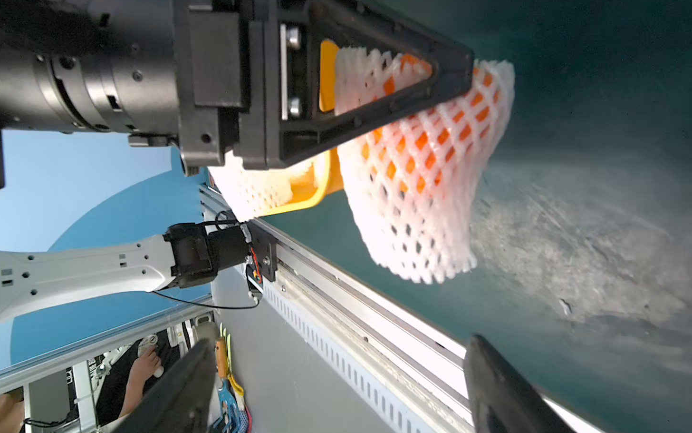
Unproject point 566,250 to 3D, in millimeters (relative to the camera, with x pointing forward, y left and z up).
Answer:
(193, -126, -17)

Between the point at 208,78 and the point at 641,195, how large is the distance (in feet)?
0.66

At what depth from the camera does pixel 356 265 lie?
0.35 metres

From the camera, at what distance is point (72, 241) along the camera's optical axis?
0.67 metres

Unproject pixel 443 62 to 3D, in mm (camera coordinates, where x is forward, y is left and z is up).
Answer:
(114, -36, 53)

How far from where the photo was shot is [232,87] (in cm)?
9.5

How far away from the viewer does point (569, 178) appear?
18.3cm

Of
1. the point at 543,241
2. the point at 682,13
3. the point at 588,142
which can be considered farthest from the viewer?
the point at 543,241

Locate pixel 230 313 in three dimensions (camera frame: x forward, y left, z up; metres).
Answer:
(0.769, 0.273, -0.208)

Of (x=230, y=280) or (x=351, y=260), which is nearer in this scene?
(x=351, y=260)

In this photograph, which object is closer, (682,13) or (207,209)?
(682,13)

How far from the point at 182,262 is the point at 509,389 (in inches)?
19.45

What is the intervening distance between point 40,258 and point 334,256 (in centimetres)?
33.7

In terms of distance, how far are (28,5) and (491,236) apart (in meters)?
0.26

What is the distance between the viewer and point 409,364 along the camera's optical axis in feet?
1.04

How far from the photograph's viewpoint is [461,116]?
12.5 centimetres

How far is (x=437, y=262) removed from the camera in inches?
5.69

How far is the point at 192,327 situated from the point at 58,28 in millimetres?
926

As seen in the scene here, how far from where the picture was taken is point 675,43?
13.9 centimetres

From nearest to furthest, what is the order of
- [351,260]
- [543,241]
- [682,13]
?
1. [682,13]
2. [543,241]
3. [351,260]

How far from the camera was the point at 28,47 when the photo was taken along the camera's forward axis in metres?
0.10

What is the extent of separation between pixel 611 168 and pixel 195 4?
0.659 ft

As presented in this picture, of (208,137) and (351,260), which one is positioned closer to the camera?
(208,137)
